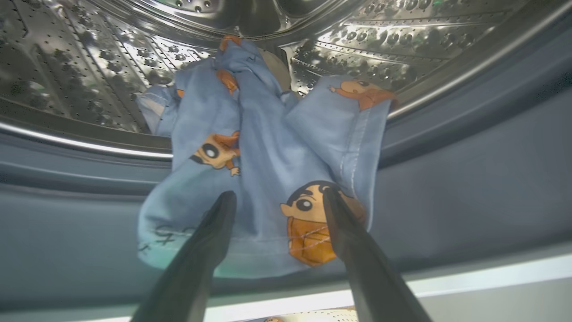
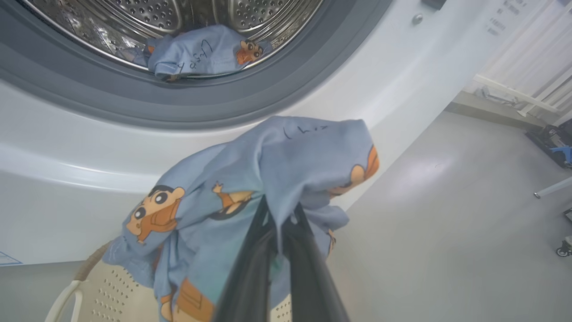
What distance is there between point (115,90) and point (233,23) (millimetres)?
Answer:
337
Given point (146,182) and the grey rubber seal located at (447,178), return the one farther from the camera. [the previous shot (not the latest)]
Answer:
point (146,182)
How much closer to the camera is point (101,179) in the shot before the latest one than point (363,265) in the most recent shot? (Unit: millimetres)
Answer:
373
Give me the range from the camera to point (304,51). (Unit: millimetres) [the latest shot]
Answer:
195
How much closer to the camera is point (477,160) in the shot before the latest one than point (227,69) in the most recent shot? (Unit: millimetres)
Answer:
144
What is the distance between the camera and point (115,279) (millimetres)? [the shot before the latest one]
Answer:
97
